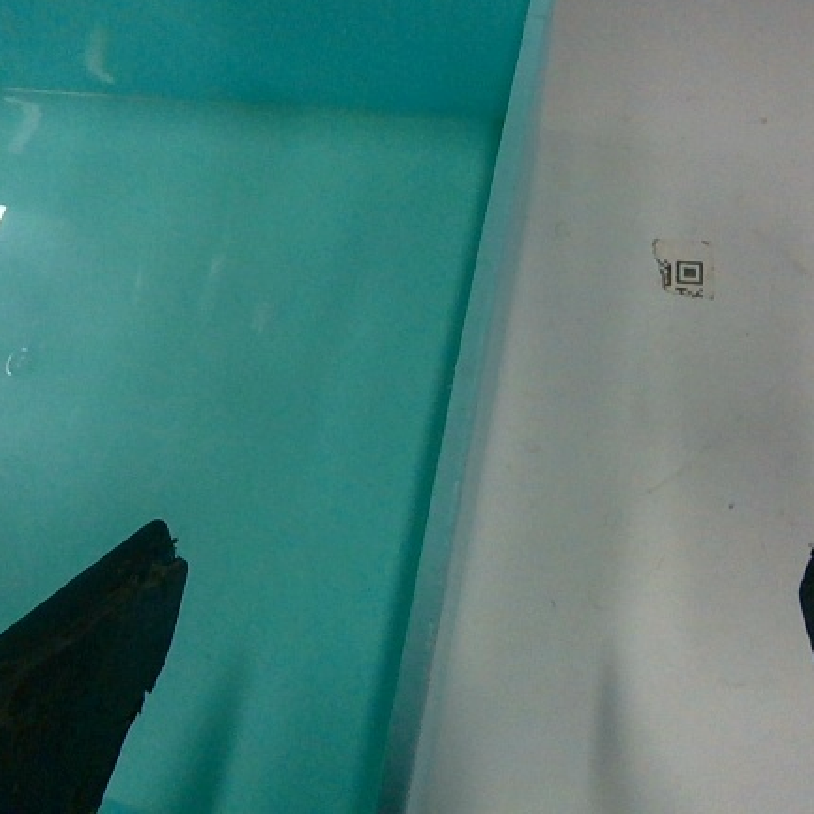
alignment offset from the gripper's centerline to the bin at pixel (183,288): Left 3.5 inches, down 1.0 inches.
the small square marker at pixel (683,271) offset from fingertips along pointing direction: 5.3 inches.
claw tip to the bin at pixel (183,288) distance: 6.8 inches.
